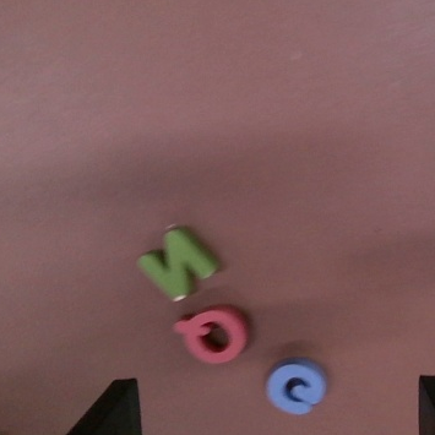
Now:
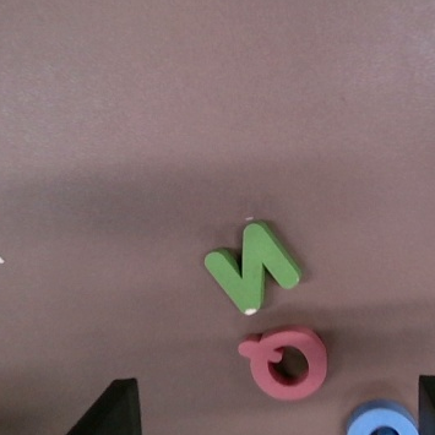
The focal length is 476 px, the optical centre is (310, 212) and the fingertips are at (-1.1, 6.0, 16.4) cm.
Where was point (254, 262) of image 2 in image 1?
[177, 260]
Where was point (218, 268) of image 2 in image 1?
[150, 267]
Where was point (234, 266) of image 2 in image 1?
[161, 265]
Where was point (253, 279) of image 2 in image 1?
[178, 273]
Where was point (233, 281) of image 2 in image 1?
[162, 276]
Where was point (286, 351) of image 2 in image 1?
[212, 326]
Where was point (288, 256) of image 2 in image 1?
[204, 253]
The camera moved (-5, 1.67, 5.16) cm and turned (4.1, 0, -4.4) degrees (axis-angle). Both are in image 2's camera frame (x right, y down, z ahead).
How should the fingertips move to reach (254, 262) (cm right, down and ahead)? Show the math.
In image 1: (177, 260)
Lens distortion: small
With the camera's turn undone = (177, 260) rotated by (-4.1, 0, 4.4) degrees = (171, 284)
Parallax in x = 171 - 254 = -83 px
Pixels from centre = 171 - 310 = -139 px
Depth = (focal length * move right - pixels from centre * move ahead) / parallax = (476 * (-5) - (-139) * 5.16) / (-83) = (-2380 - (-717.24)) / (-83) = -1662.76 / (-83) = 20.0 cm
Right of the camera = (x - centre x) * depth / focal length = (254 - 310) * 20.0 / 476 = -2.4 cm
Down from the camera = (y - centre y) * depth / focal length = (262 - 212) * 20.0 / 476 = 2.1 cm
Offset = (right, down, depth) - fingertips = (-2.4, 2.1, 20.0) - (-1.1, 6.0, 16.4) = (-1.3, -3.9, 3.6) cm
Would the fingertips close on that exact spot? no
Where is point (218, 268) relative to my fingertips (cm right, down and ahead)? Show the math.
In image 1: (150, 267)
Lens distortion: small
With the camera's turn undone = (150, 267) rotated by (-4.1, 0, 4.4) degrees = (143, 289)
Parallax in x = 143 - 218 = -75 px
Pixels from centre = 143 - 310 = -167 px
Depth = (focal length * move right - pixels from centre * move ahead) / parallax = (476 * (-5) - (-167) * 5.16) / (-75) = (-2380 - (-861.72)) / (-75) = -1518.28 / (-75) = 20.2 cm
Right of the camera = (x - centre x) * depth / focal length = (218 - 310) * 20.2 / 476 = -3.9 cm
Down from the camera = (y - centre y) * depth / focal length = (268 - 212) * 20.2 / 476 = 2.4 cm
Offset = (right, down, depth) - fingertips = (-3.9, 2.4, 20.2) - (-1.1, 6.0, 16.4) = (-2.8, -3.6, 3.8) cm
Would the fingertips close on that exact spot? no
